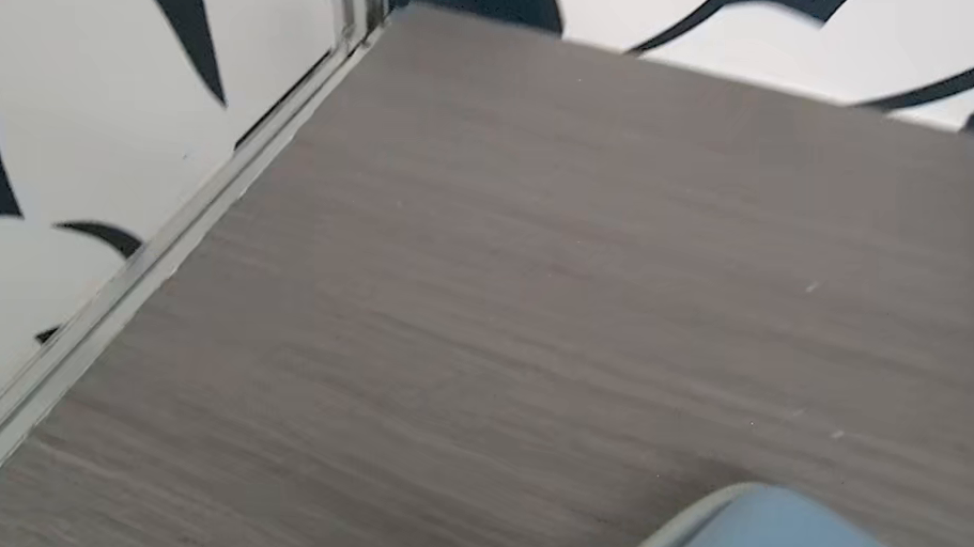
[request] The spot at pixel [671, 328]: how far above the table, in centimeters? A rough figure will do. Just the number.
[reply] 0
